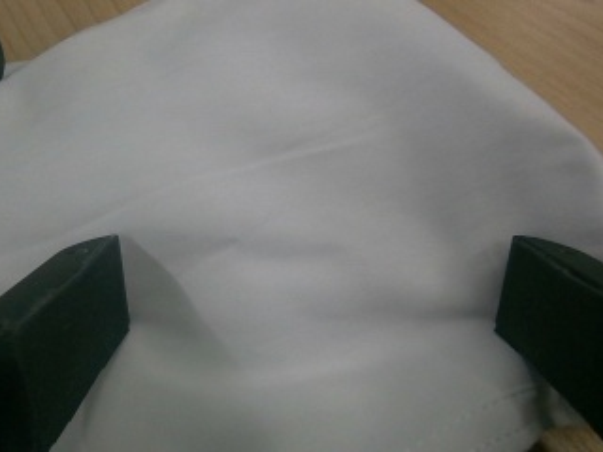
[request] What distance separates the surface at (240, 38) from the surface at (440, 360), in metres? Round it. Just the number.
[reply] 0.10
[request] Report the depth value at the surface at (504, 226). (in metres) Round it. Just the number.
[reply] 0.10
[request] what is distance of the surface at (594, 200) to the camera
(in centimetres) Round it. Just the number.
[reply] 10
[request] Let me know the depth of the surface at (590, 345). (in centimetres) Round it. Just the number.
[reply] 7
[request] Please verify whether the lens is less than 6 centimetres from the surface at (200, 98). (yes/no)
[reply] no
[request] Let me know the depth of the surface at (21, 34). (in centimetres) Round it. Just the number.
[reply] 15
